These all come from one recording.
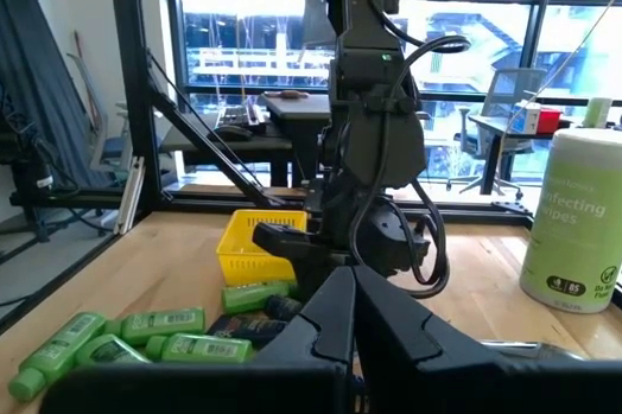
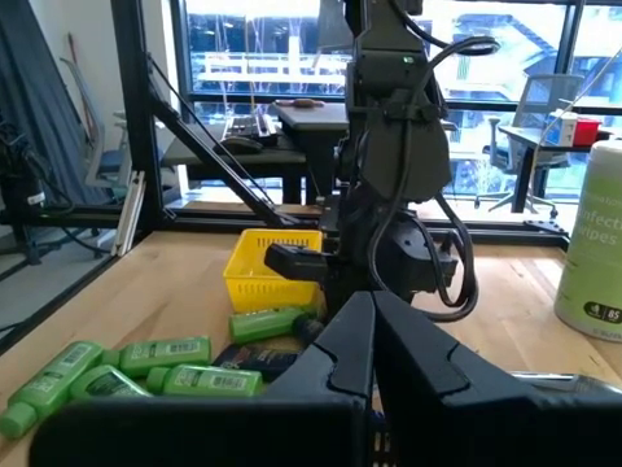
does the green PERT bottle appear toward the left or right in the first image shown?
left
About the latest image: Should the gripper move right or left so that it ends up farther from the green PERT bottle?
right
